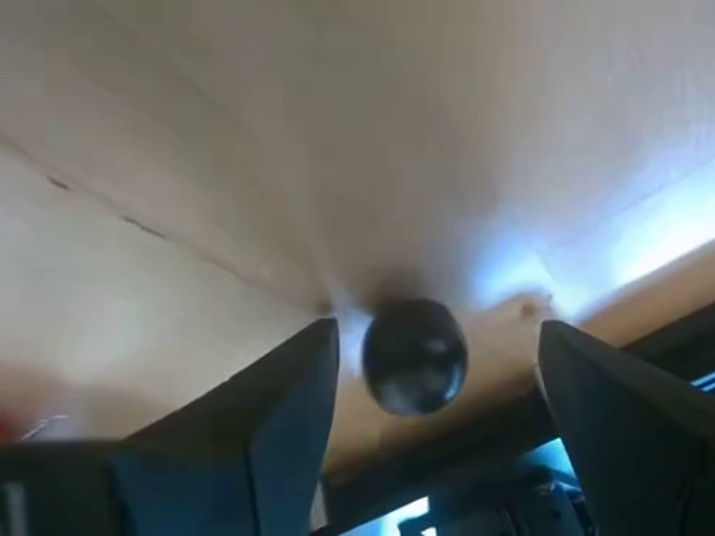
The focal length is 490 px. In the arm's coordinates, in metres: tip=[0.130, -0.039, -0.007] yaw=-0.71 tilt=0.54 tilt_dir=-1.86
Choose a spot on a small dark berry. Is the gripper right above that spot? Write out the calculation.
Small dark berry: at (414, 358)
Going straight down, the gripper lands at: (448, 350)
Gap right in the picture ≈ -0.010 m
Gap up in the picture ≈ 0.010 m
Picture right, in the arm's axes = (cos(yaw), sin(yaw)) = (cos(-0.71), sin(-0.71)) = (0.758, -0.652)
Picture up, in the arm's axes = (-sin(yaw), cos(yaw)) = (0.652, 0.758)
Move = gap right * picture right + gap up * picture up = -0.010 * (0.758, -0.652) + 0.010 * (0.652, 0.758) = (-0.001, 0.014) m
New position = tip + move = (0.130, -0.039) + (-0.001, 0.014) = (0.129, -0.025) m
Distance to move = sqrt((-0.001)^2 + 0.014^2) = 0.014 m
Lined up (within 0.02 m)? 0.014 < 0.02, so yes
